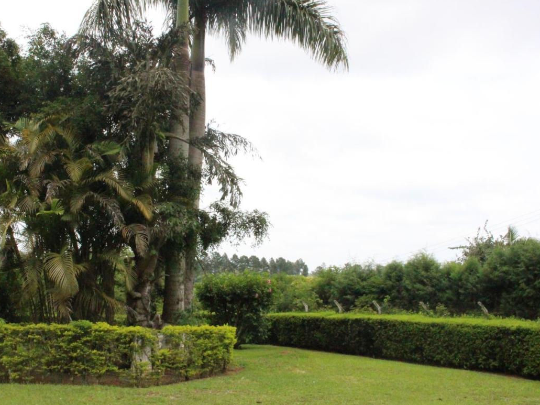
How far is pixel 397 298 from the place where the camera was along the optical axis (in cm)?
1816

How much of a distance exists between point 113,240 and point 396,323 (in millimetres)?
7355

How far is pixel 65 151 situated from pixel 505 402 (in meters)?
9.53

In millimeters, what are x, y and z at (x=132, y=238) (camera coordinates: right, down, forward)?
(-2932, 772, 12130)

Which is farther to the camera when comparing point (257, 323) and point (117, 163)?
point (257, 323)

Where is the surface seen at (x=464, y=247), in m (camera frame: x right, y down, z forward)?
(8.32, 1.93, 24.98)

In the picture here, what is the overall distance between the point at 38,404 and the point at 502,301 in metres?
11.6

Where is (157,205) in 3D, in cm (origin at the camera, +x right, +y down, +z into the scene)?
(-245, 6, 1243)

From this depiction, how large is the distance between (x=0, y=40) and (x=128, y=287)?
845 cm

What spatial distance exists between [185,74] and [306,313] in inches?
345

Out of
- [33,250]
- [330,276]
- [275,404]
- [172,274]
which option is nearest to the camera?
[275,404]

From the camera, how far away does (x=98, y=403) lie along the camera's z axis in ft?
27.4

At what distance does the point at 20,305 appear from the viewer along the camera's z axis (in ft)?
40.9

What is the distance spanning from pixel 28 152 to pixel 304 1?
8665 millimetres

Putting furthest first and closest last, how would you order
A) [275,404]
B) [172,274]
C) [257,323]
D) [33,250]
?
[257,323] > [172,274] > [33,250] > [275,404]

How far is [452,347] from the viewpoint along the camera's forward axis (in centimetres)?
1319

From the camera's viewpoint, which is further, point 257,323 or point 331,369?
point 257,323

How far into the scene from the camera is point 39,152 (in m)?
11.8

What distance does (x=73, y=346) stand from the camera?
10117 mm

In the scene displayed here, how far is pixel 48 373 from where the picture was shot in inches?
402

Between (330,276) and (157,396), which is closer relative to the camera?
(157,396)

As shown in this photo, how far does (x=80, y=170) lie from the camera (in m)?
11.7

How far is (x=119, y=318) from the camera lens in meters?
14.6
